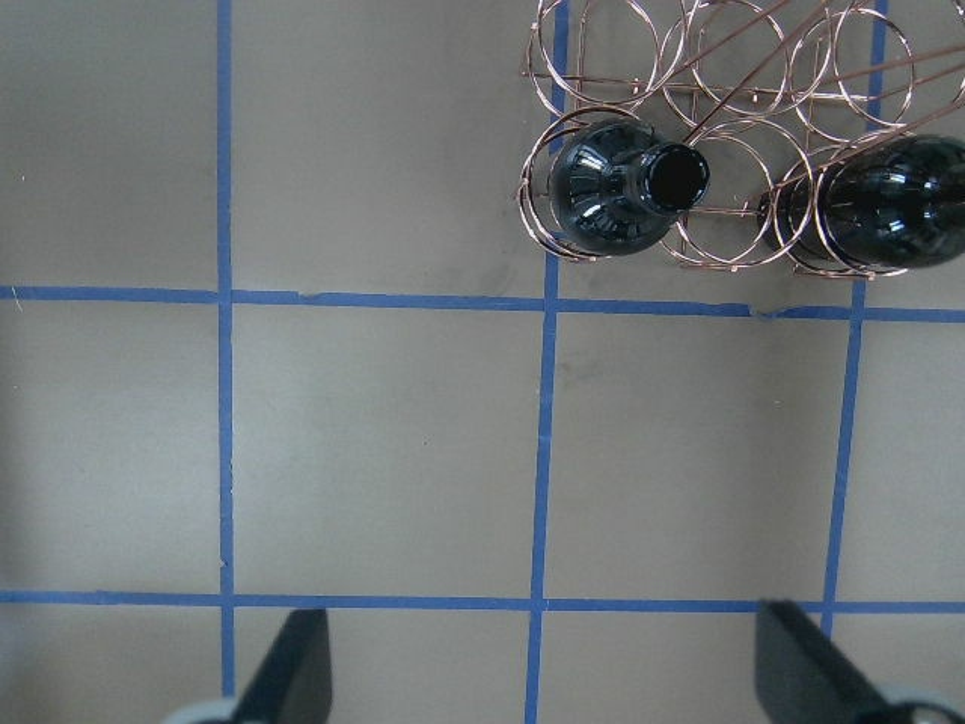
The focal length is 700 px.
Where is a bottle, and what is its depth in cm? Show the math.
Pixel: (608, 162)
Edges: (588, 252), (653, 131)
Size in the image = sqrt((653 - 588)^2 + (252 - 131)^2) = 137 px
True size: about 6.8 cm
Distance = focal length * true size / size in the image = 700 * 6.8 / 137 = 34.7 cm
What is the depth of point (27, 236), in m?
0.511
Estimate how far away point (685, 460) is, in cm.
54.5
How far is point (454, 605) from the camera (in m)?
0.554
